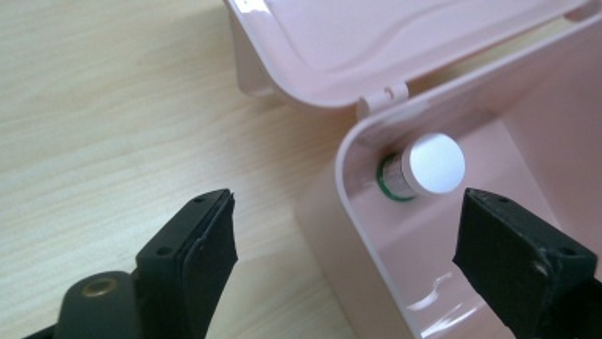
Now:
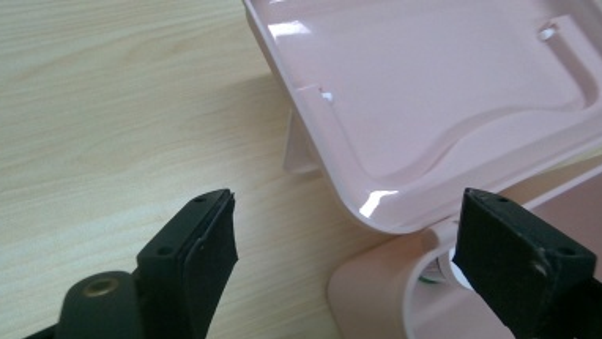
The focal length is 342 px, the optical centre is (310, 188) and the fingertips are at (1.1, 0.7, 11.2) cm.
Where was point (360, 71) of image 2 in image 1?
out of view
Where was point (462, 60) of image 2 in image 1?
out of view
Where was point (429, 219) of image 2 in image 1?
[365, 92]
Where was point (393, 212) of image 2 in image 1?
[332, 94]
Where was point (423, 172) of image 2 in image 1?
[363, 60]
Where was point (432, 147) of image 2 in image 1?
[375, 41]
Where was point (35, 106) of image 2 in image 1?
out of view
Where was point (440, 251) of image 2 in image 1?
[373, 119]
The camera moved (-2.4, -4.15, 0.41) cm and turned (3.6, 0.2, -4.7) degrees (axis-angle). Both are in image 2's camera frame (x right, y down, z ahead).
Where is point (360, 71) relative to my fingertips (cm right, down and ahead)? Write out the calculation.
In image 1: out of view, so can't triangulate
Depth by eye ≈ 18.9 cm
Right of the camera = (x - centre x) × depth / focal length = (360 - 310) × 18.9 / 342 = 2.8 cm
Down from the camera = (y - centre y) × depth / focal length = (71 - 188) × 18.9 / 342 = -6.5 cm
From the fingertips = (right, down, depth) - fingertips = (2.8, -6.5, 18.9) - (1.1, 0.7, 11.2) = (1.7, -7.2, 7.7) cm
Would the fingertips close on that exact spot? no
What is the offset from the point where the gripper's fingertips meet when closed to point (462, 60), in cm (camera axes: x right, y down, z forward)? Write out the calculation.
In image 1: out of view, so can't triangulate
Depth by eye ≈ 20.3 cm
Right of the camera = (x - centre x) × depth / focal length = (462 - 310) × 20.3 / 342 = 9.0 cm
Down from the camera = (y - centre y) × depth / focal length = (60 - 188) × 20.3 / 342 = -7.6 cm
From the fingertips = (right, down, depth) - fingertips = (9.0, -7.6, 20.3) - (1.1, 0.7, 11.2) = (7.9, -8.3, 9.1) cm
Would the fingertips close on that exact spot? no
